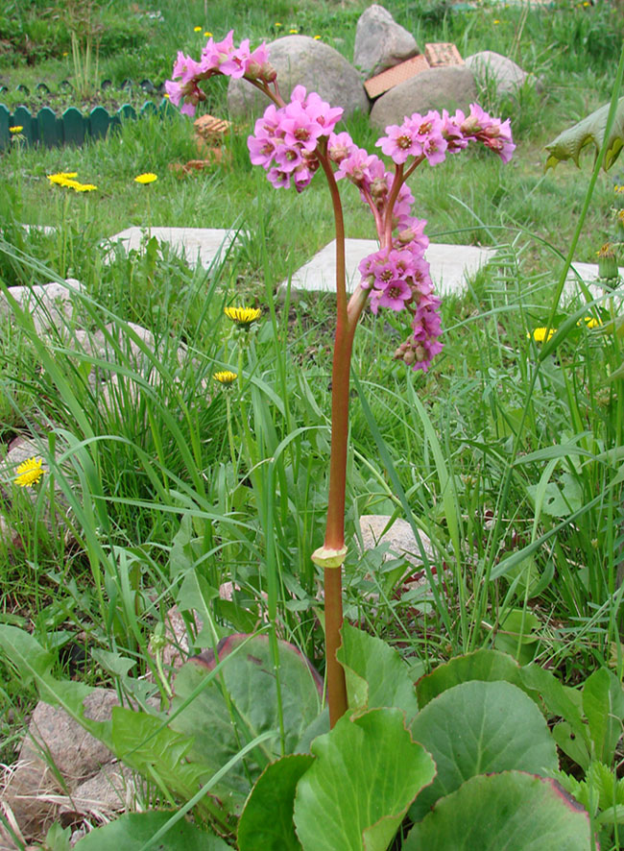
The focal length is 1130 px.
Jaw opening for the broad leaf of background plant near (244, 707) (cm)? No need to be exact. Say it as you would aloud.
ten centimetres
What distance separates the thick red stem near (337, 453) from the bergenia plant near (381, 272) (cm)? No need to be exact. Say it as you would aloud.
eleven centimetres
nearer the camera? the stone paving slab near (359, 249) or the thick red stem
the thick red stem
